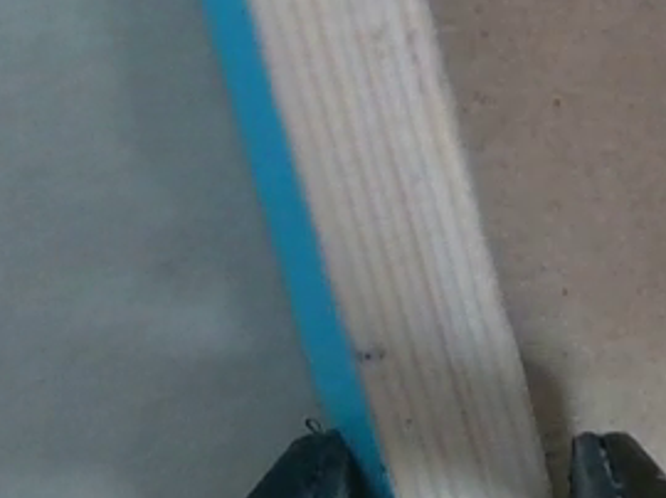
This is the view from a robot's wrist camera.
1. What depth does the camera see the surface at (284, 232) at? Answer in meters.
0.090
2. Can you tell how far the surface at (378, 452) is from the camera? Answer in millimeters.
84
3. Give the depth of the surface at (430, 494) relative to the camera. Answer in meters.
0.086
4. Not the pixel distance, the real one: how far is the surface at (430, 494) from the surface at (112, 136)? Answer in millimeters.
42
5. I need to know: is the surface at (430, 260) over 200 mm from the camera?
no
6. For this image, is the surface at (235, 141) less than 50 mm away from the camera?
no
